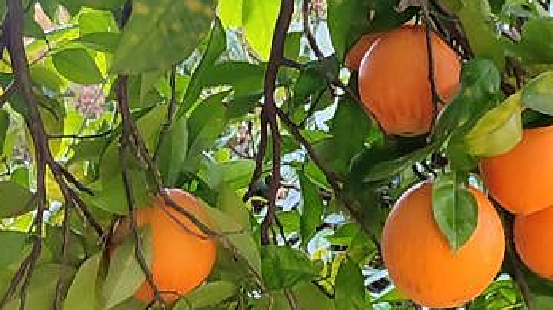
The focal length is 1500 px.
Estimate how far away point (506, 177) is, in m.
0.93
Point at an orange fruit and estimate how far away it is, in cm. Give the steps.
Location: (436, 255)
Opposite edges: (383, 232), (499, 271)
Size in pixels = √((499 − 383)² + (271 − 232)²) = 122 px
True size ≈ 7.4 cm
Depth = focal length × true size / size in pixels = 1500 × 7.4 / 122 = 91.0 cm
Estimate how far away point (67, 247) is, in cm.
99.9
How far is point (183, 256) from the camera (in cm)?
95.3
